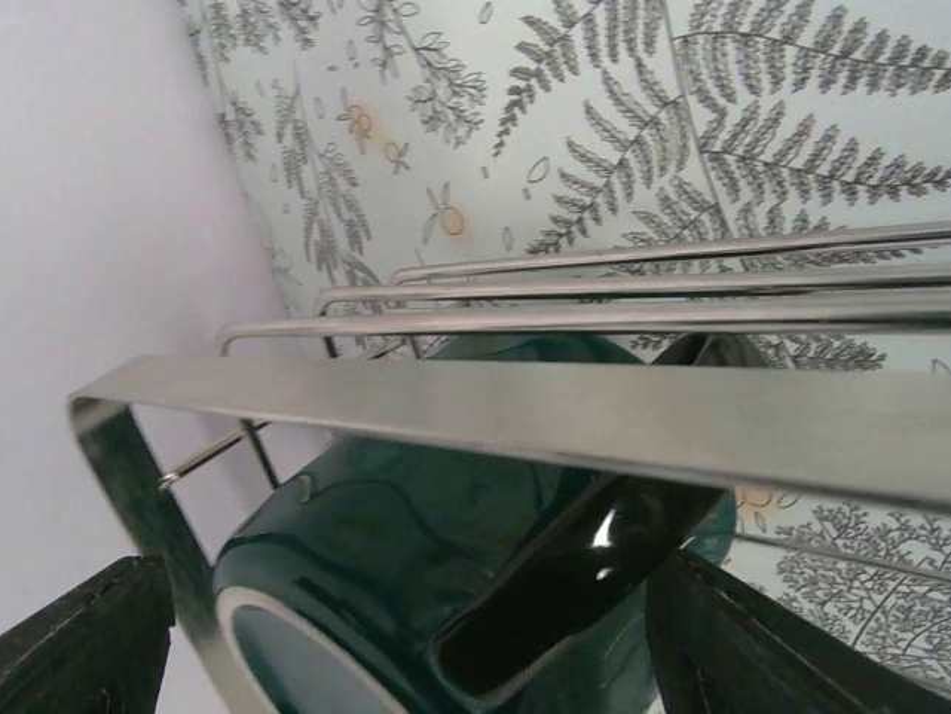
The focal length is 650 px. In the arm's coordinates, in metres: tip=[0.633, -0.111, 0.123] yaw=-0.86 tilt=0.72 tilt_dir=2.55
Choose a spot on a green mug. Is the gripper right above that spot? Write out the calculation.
Green mug: at (431, 571)
Where the gripper would land: (497, 492)
Error right in the image ≈ -0.001 m
Error up in the image ≈ -0.006 m
Image right, in the arm's axes = (cos(yaw), sin(yaw)) = (cos(-0.86), sin(-0.86)) = (0.652, -0.758)
Image up, in the arm's axes = (-sin(yaw), cos(yaw)) = (0.758, 0.652)
Move = error right × image right + error up × image up = -0.001 × (0.652, -0.758) + (-0.006) × (0.758, 0.652) = (-0.005, -0.003) m
Goal = tip + move = (0.633, -0.111) + (-0.005, -0.003) = (0.628, -0.114) m
Distance to move = √((-0.005)² + (-0.003)²) = 0.006 m
Lined up (within 0.02 m)? 0.006 < 0.02, so yes
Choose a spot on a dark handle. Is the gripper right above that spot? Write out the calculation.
Dark handle: at (572, 573)
Where the gripper would land: (497, 492)
Error right in the image ≈ 0.019 m
Error up in the image ≈ 0.006 m (measured parallel to the ground, though from here the point appears below the landing spot)
Image right, in the arm's axes = (cos(yaw), sin(yaw)) = (cos(-0.86), sin(-0.86)) = (0.652, -0.758)
Image up, in the arm's axes = (-sin(yaw), cos(yaw)) = (0.758, 0.652)
Move = error right × image right + error up × image up = 0.019 × (0.652, -0.758) + 0.006 × (0.758, 0.652) = (0.017, -0.010) m
Goal = tip + move = (0.633, -0.111) + (0.017, -0.010) = (0.650, -0.121) m
Distance to move = √(0.017² + (-0.010)²) = 0.01972 m
Lined up (within 0.02 m)? 0.01972 < 0.02, so yes
